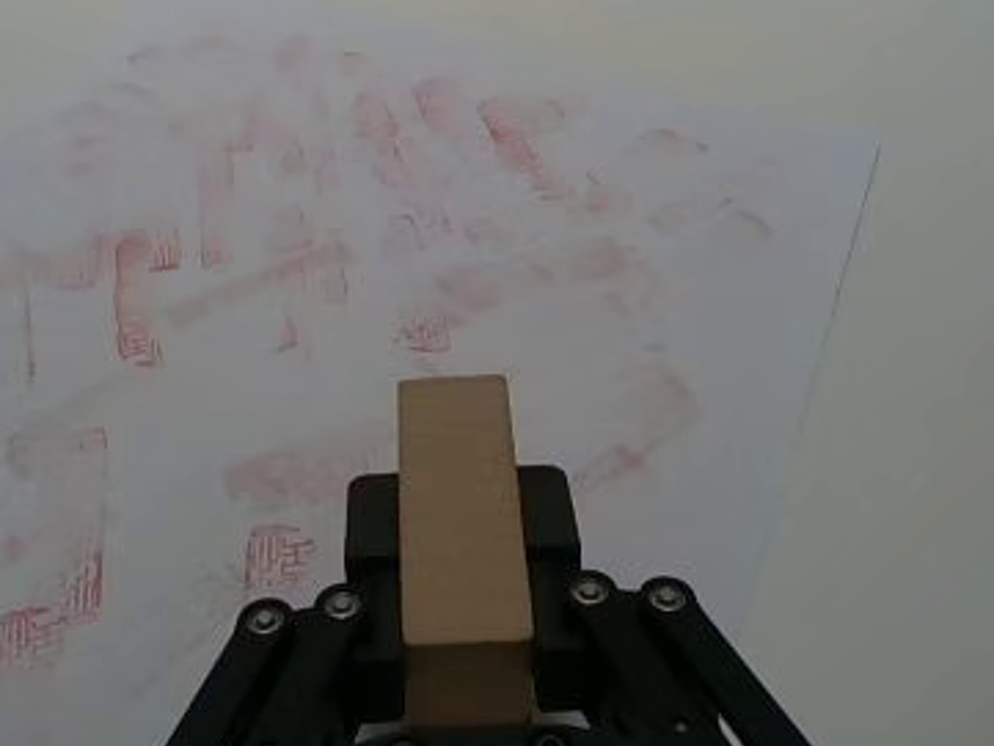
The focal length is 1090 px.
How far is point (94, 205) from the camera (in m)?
0.262
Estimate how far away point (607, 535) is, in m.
0.198
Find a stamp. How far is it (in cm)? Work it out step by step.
Pixel: (461, 507)
Opposite edges: (397, 555), (524, 548)
Size in pixels = √((524 − 397)² + (555 − 548)²) = 127 px
Real size ≈ 1.8 cm
Depth = focal length × real size / size in pixels = 1090 × 1.8 / 127 = 15.4 cm
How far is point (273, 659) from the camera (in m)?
0.140
